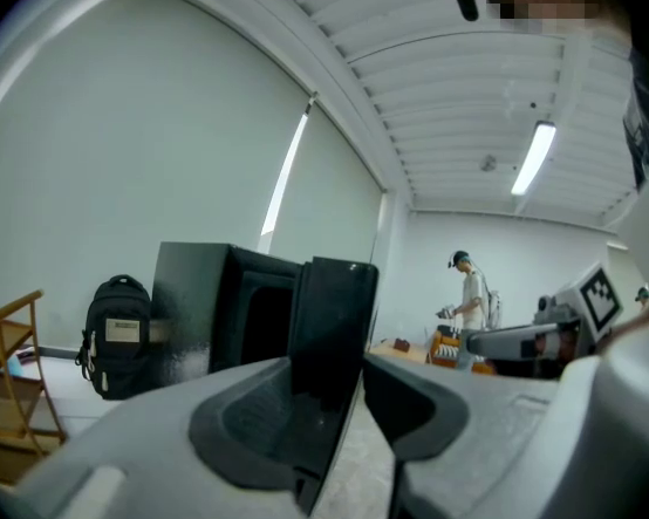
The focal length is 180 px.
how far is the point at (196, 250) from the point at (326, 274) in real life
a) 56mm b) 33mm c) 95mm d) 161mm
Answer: d
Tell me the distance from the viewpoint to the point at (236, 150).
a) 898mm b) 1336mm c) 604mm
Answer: a
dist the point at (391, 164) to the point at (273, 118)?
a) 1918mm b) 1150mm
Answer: a
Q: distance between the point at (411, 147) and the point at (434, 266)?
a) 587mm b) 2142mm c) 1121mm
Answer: b
